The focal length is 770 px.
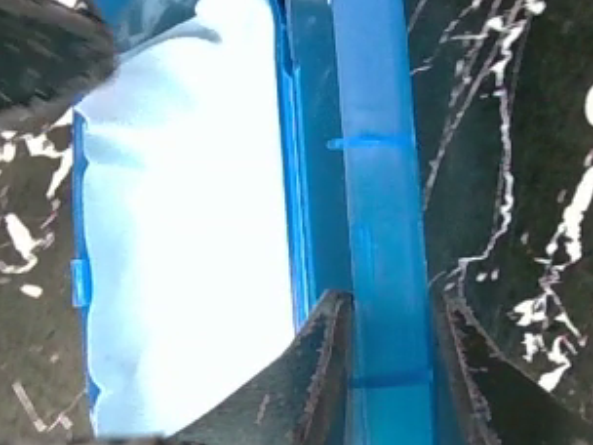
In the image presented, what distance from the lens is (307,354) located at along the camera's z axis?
0.110 meters

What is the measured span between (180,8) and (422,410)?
0.399 feet

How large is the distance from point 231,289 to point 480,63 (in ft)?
0.283

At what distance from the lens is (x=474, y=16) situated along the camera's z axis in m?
0.194

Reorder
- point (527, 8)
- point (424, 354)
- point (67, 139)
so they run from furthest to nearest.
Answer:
point (67, 139) > point (527, 8) > point (424, 354)

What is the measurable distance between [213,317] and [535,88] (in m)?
0.100

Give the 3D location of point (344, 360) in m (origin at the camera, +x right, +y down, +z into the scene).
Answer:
(0.007, 0.020, 0.114)

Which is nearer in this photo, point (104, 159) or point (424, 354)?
point (424, 354)

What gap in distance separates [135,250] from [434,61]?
0.297ft

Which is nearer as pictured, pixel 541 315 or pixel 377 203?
pixel 377 203

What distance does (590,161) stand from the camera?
0.187 m

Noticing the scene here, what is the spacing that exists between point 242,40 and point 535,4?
0.245 feet

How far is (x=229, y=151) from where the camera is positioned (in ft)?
0.642

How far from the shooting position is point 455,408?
0.288 ft

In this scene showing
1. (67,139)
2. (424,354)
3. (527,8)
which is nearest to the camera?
(424,354)

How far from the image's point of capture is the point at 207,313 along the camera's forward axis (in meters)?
0.196

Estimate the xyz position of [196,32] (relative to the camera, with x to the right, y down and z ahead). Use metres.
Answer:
(-0.025, -0.048, 0.196)

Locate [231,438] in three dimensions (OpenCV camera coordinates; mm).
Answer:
(-7, 22, 81)

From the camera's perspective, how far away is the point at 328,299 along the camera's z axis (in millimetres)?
142

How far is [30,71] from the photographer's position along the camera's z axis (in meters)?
0.137

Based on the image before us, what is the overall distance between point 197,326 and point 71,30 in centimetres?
8.5

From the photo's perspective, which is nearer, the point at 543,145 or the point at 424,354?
the point at 424,354

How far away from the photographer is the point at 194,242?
19.8cm
